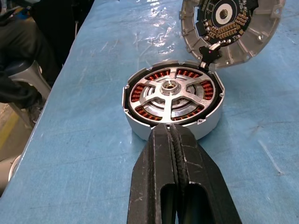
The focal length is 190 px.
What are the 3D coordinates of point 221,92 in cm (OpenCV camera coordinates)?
(6.2, -1.8, 15.3)

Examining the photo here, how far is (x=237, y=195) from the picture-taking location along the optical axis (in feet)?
0.440

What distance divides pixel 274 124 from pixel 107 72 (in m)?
0.214

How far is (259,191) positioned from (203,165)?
99 mm

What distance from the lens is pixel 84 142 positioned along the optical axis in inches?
7.50

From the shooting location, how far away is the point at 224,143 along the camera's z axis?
163 mm

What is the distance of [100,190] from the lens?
15.4cm

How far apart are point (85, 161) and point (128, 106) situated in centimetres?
6.9

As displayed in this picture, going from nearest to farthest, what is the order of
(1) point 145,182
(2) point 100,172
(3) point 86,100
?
(1) point 145,182 < (2) point 100,172 < (3) point 86,100

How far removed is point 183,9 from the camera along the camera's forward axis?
0.173 meters

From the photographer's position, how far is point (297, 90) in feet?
0.612

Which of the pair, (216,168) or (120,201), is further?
(120,201)

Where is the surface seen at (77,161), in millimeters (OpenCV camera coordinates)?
(-67, 47, 177)

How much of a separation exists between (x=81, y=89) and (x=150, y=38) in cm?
15.3

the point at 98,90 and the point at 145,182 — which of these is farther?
the point at 98,90

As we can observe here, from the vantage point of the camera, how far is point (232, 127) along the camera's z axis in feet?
0.563

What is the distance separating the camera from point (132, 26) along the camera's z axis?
0.369m

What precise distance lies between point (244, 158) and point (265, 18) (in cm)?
10.9

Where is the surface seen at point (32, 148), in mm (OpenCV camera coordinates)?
(-127, 39, 200)

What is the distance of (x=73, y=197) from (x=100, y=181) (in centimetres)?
2.5

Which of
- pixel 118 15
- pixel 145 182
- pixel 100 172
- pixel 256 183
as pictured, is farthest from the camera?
pixel 118 15

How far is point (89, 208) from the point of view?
0.146m

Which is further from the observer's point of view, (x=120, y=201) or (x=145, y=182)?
(x=120, y=201)
